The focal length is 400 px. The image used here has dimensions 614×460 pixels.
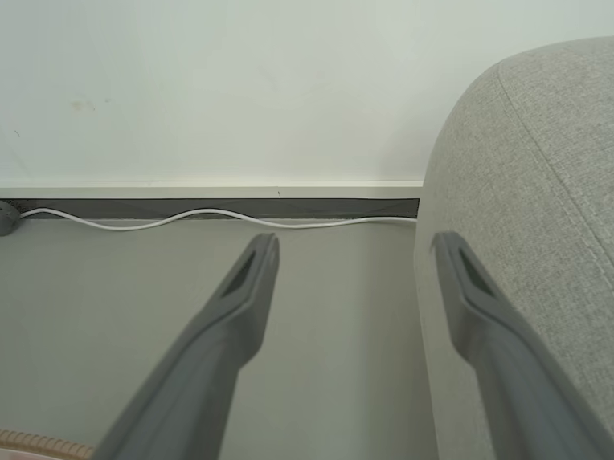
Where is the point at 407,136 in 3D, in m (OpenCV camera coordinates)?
(0.124, -0.114, 0.474)

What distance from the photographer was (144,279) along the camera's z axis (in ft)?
1.721

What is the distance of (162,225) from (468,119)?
1.534 feet

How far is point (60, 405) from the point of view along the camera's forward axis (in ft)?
1.377

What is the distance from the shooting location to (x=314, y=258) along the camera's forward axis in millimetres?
517

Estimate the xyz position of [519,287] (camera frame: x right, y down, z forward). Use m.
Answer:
(0.085, 0.023, 0.153)

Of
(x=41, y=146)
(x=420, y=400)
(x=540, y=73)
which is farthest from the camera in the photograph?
(x=41, y=146)

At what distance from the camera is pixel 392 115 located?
45.6cm

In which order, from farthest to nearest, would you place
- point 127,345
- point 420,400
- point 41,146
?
point 41,146
point 127,345
point 420,400

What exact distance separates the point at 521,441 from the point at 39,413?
48.8 centimetres

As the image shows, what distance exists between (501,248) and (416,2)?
0.988 ft

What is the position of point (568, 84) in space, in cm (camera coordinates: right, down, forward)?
(13.7, -7.6, 19.2)

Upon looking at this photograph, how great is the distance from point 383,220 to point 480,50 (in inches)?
9.58

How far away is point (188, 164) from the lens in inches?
21.47

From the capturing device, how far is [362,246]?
51.9 cm

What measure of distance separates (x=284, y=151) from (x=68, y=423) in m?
0.368

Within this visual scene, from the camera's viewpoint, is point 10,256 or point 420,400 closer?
point 420,400

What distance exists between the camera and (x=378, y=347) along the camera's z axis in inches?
16.50

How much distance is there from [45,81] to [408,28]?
1.379 ft

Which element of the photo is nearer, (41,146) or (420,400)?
(420,400)

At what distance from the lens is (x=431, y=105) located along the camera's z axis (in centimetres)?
44.0

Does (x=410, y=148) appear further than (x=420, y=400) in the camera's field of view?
Yes

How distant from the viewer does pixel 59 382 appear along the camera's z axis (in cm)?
43.8
